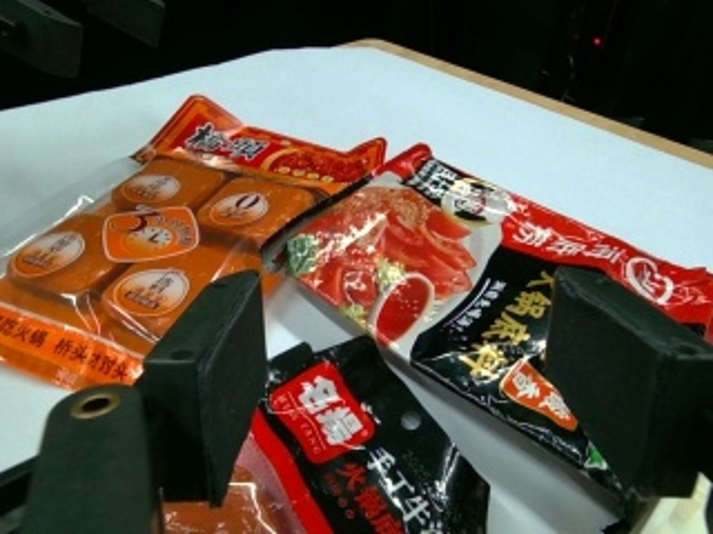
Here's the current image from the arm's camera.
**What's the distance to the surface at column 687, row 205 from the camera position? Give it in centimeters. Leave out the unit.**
34.4

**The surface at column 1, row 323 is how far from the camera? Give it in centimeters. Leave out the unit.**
24.1

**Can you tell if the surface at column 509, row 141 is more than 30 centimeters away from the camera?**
yes

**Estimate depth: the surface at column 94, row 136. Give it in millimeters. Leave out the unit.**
418

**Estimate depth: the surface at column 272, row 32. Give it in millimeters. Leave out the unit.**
1285

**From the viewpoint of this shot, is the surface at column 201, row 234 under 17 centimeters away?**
no

